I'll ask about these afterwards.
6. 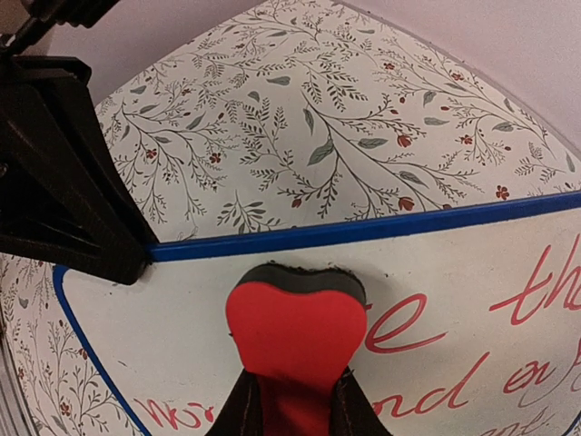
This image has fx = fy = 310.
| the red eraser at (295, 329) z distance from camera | 7.8 centimetres |
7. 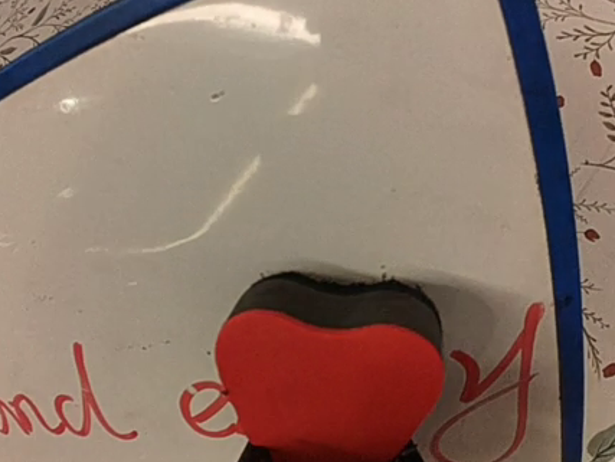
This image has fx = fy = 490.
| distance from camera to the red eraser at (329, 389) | 7.8 centimetres |
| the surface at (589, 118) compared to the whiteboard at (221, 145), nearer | The whiteboard at (221, 145) |
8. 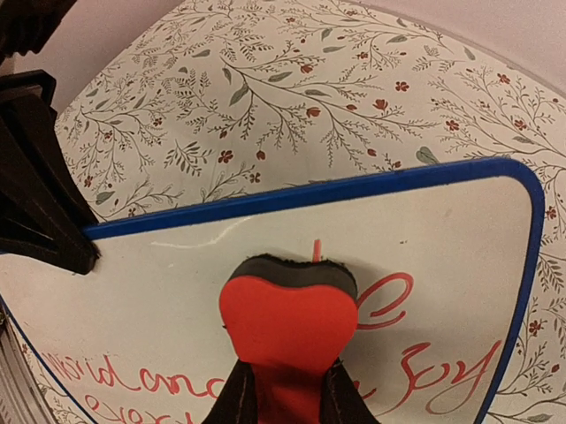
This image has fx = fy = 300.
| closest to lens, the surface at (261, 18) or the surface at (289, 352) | The surface at (289, 352) |
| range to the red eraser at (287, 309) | 7.6 centimetres |
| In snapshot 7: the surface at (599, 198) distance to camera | 19.9 centimetres |
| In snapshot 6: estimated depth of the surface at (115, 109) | 40.0 centimetres |
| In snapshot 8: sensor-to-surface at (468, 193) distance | 7.7 centimetres |
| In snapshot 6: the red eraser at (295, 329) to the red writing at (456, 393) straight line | 9.4 centimetres |
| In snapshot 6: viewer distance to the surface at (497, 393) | 11.0 centimetres |
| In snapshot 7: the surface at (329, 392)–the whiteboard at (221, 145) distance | 4.5 centimetres |
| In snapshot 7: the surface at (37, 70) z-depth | 8.0 centimetres |
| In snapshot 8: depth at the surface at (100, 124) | 39.2 centimetres |
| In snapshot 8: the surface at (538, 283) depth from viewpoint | 19.7 centimetres |
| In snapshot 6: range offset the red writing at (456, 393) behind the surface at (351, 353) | 3.4 centimetres |
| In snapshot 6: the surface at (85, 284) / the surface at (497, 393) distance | 19.1 centimetres |
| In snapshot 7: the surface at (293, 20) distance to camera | 7.0 centimetres |
